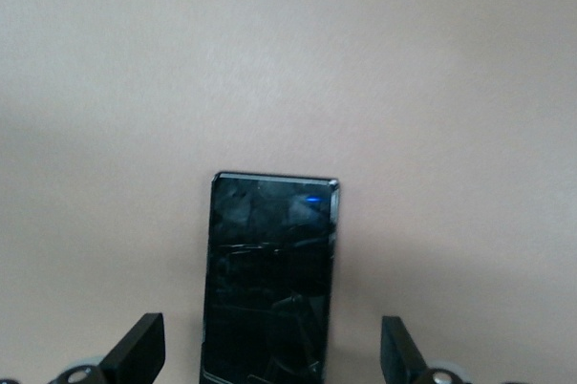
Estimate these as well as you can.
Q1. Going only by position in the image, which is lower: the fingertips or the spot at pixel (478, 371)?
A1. In the image, the spot at pixel (478, 371) appears lower than the fingertips.

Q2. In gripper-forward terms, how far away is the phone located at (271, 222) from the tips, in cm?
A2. The phone located at (271, 222) is 4.3 centimeters ahead.

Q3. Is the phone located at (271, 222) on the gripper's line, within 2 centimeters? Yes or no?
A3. No

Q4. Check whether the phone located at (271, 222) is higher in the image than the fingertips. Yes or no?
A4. Yes.

